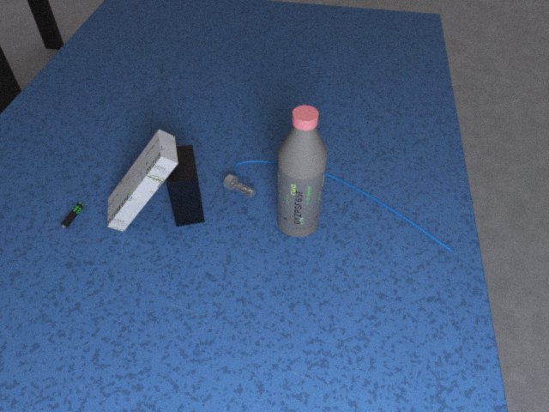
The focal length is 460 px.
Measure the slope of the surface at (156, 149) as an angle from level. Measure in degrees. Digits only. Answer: 48
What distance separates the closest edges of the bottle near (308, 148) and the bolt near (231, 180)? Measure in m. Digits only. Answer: 0.05
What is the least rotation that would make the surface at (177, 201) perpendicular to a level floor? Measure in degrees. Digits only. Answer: 0
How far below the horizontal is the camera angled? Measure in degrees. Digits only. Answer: 48
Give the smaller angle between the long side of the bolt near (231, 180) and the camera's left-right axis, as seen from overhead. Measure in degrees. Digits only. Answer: 35
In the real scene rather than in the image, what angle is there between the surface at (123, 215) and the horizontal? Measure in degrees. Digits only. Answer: 89
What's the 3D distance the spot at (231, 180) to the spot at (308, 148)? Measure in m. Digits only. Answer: 0.19
